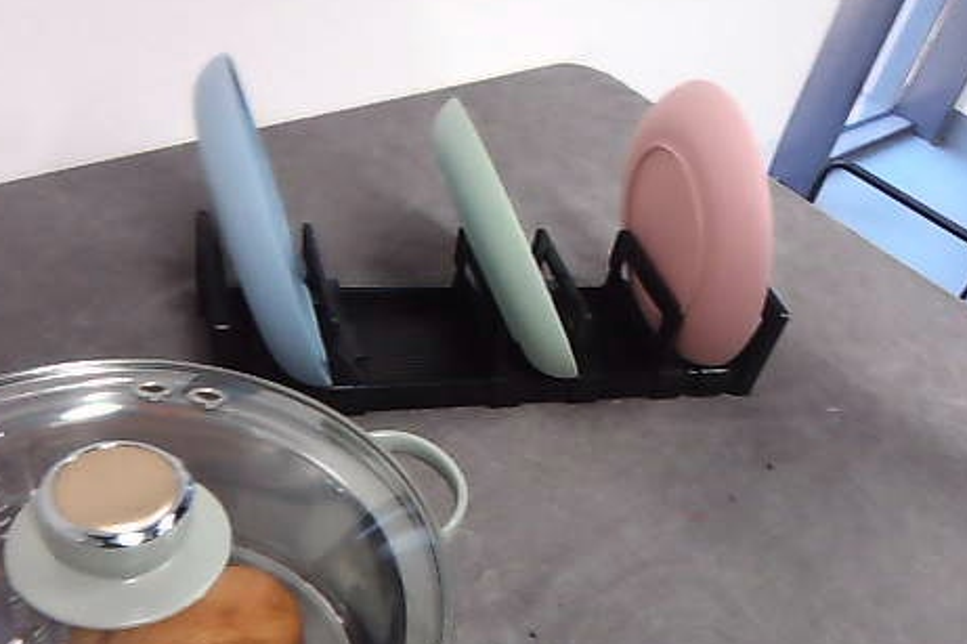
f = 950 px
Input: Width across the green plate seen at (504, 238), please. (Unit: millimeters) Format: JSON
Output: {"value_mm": 34}
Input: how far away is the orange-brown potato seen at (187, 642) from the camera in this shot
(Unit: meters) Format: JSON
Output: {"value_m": 0.389}
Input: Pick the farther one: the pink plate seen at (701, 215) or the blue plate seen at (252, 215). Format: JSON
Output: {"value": "pink plate"}
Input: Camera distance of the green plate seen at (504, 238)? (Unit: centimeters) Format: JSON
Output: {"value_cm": 58.4}
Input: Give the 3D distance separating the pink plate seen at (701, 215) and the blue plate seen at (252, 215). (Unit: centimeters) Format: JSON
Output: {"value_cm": 28.4}
